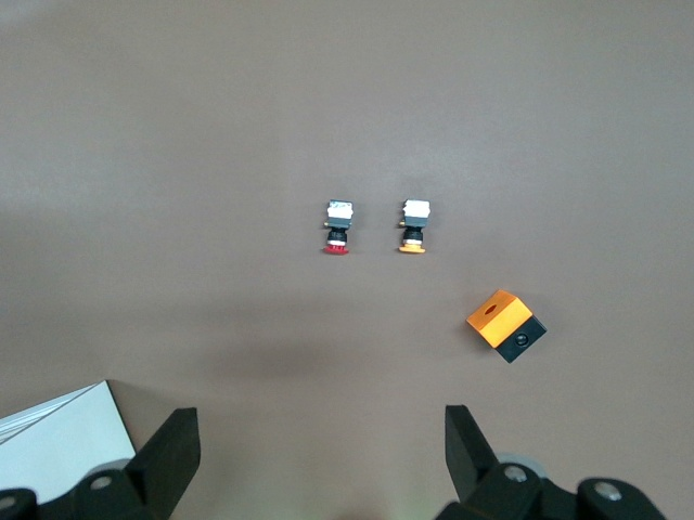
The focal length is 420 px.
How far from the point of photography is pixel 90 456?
0.587m

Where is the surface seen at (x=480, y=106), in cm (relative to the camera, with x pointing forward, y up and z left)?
(62.5, 23.2, -19.6)

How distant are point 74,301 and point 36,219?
0.464ft

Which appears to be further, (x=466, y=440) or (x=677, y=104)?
(x=677, y=104)

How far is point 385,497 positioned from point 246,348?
1.107ft

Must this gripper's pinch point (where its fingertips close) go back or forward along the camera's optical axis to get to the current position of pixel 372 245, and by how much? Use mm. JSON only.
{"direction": "forward", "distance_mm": 485}

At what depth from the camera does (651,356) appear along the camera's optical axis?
2.151ft

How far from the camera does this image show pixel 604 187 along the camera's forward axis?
0.632m

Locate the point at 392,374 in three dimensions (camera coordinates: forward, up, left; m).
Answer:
(0.668, -0.179, -0.067)

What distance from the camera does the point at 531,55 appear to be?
0.616 meters

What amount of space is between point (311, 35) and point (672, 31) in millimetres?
528

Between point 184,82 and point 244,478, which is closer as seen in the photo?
point 184,82

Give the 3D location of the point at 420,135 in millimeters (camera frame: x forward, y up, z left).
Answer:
(631, 190, -106)

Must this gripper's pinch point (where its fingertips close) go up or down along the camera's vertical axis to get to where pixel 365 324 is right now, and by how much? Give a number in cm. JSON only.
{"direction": "down", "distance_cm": 3.9}

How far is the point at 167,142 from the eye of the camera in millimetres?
640

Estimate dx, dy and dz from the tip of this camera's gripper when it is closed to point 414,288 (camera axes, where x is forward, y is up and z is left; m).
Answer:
(0.490, 0.018, -0.112)

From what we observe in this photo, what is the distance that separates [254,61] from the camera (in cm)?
62.5

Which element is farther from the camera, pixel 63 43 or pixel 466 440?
pixel 63 43

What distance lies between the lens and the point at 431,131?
63.0cm

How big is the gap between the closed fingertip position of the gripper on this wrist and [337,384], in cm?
52.5

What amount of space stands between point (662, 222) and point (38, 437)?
91.5cm

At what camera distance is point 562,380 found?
0.662 m

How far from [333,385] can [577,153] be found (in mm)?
519

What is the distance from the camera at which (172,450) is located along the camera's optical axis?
0.417 feet

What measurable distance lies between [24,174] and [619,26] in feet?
3.043
